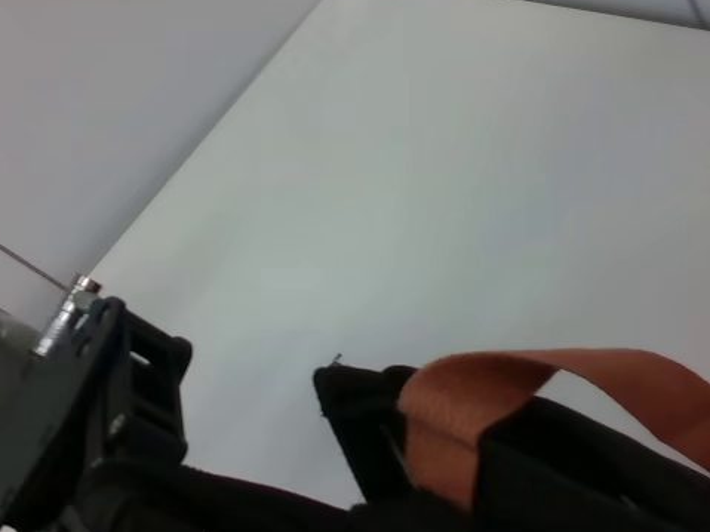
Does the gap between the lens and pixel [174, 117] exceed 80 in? Nope
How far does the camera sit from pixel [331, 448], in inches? 22 in
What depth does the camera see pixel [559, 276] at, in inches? 21 in
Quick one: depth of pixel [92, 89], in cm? 83 cm
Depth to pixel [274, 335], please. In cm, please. 64 cm
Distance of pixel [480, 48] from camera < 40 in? Yep
